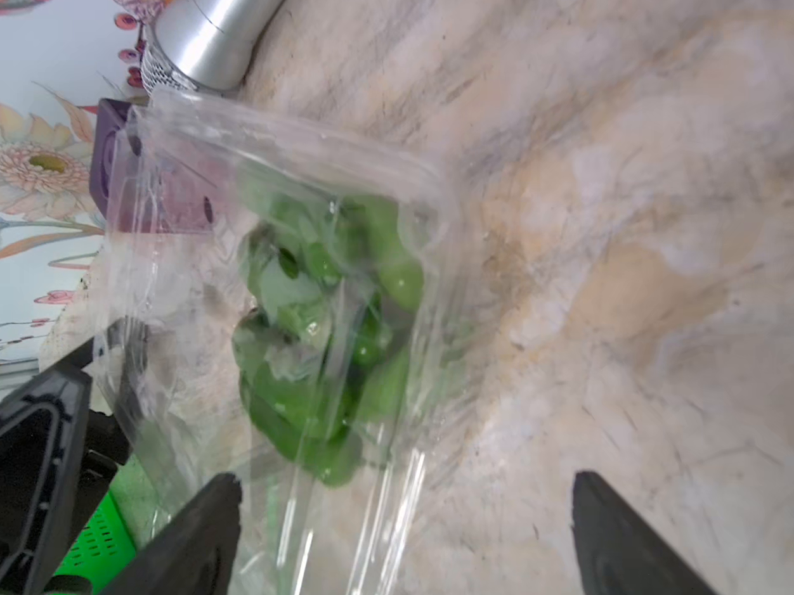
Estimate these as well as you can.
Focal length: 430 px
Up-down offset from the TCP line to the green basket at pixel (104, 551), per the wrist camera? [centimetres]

27.0 down

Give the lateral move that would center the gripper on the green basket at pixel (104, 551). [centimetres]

25.0 to the left

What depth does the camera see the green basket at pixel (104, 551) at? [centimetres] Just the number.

35.2

